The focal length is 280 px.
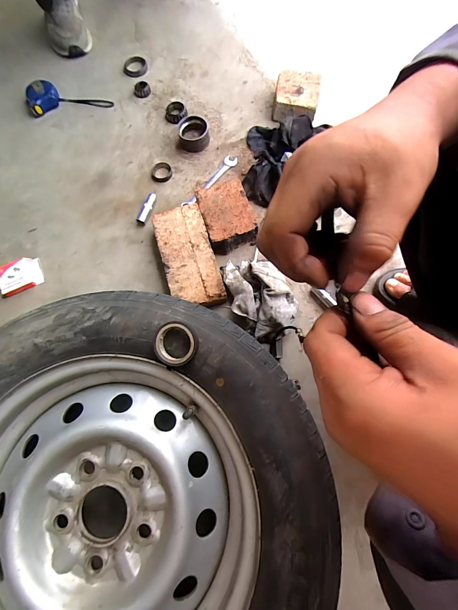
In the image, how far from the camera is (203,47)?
78.9 centimetres

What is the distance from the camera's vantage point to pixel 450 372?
12.7 centimetres

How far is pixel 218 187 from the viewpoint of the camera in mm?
629

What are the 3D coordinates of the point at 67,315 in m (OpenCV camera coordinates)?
(-0.231, 0.015, 0.400)

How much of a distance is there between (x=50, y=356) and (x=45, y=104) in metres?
0.761

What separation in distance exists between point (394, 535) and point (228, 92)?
92.6cm

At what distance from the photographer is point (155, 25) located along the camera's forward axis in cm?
81.4

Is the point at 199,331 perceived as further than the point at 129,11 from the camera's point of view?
No

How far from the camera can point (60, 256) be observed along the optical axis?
2.131 feet

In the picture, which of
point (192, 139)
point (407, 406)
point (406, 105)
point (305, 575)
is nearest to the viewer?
point (407, 406)

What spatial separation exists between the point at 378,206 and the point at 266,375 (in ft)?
0.894

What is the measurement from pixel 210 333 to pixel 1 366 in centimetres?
29.2

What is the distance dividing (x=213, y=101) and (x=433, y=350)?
0.844m

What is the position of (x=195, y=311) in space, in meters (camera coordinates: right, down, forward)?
(-0.049, 0.009, 0.415)

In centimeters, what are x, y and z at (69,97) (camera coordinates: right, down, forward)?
(-45.3, -59.2, 79.5)

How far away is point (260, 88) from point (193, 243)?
51.4 centimetres

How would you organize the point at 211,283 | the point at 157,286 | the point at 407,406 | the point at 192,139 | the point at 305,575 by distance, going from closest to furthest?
the point at 407,406 < the point at 305,575 < the point at 211,283 < the point at 157,286 < the point at 192,139

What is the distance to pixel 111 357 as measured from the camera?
39.8 cm

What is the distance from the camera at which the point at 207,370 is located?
14.87 inches

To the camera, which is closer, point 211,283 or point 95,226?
point 211,283

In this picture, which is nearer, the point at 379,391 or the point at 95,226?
the point at 379,391

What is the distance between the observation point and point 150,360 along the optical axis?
394mm

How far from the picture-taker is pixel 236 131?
72.5 cm
